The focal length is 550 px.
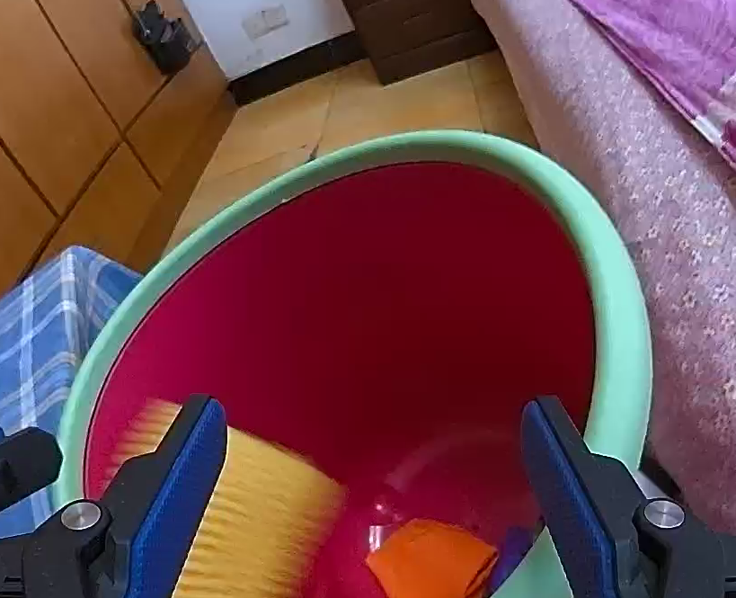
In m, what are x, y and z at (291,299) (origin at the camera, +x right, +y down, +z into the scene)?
(-0.043, 0.001, 0.311)

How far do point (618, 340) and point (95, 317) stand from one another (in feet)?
1.267

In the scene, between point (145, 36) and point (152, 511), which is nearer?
point (152, 511)

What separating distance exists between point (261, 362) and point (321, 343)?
3.8 centimetres

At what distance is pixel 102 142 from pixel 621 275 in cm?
150.5

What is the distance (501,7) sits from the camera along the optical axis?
0.849 meters

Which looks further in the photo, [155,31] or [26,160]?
[155,31]

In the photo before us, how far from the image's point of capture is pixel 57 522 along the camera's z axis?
73mm

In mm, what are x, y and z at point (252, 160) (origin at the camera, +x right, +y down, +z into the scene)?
(-382, -454, 1772)

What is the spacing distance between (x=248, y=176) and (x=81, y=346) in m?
1.428

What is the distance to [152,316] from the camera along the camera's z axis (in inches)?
10.72

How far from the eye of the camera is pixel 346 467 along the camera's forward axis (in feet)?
1.282

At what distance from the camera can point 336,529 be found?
0.372m

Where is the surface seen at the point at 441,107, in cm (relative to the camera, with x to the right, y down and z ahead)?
(21.1, -54.7, 151.9)

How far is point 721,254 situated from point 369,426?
0.260m

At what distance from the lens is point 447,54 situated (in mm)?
1669

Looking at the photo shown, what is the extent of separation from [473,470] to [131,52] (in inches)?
65.43

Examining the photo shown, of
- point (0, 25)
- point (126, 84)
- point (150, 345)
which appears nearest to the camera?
point (150, 345)

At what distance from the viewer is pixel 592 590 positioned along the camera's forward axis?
0.230ft

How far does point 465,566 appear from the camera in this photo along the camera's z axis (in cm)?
33.5

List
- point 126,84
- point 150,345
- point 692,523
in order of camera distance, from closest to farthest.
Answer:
1. point 692,523
2. point 150,345
3. point 126,84

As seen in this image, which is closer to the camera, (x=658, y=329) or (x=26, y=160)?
(x=658, y=329)

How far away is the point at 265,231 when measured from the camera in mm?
286
